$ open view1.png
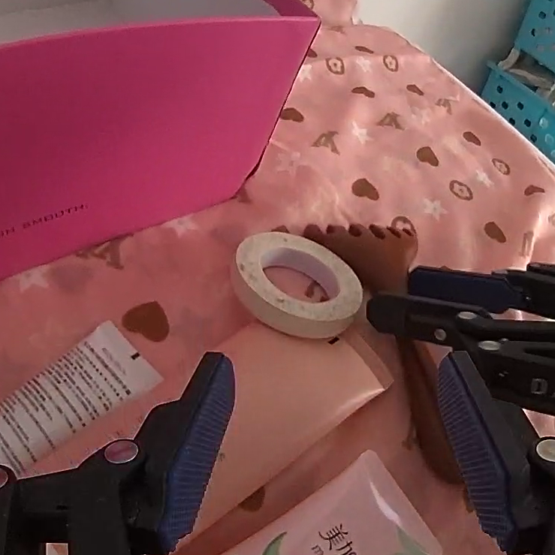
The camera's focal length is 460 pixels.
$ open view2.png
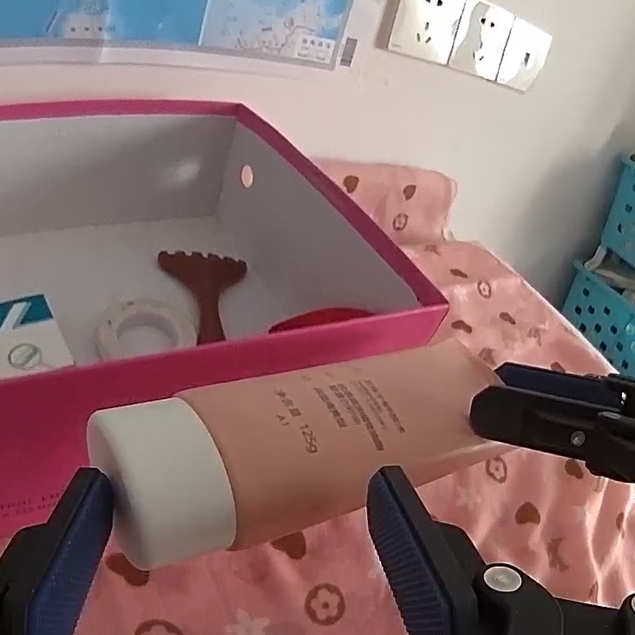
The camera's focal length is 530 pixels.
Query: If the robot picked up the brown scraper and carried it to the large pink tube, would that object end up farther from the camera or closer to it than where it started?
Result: closer
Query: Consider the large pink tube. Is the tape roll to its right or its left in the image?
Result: left
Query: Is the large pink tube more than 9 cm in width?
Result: No.
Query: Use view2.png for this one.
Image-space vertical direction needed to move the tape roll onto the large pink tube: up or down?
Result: down
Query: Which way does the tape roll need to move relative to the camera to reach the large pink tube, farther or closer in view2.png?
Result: closer
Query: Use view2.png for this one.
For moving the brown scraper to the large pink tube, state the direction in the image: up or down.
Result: down
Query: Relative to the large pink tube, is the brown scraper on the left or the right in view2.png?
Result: left
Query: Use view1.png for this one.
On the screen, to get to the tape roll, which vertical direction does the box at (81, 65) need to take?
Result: down
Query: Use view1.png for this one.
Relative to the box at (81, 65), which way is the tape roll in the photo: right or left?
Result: right
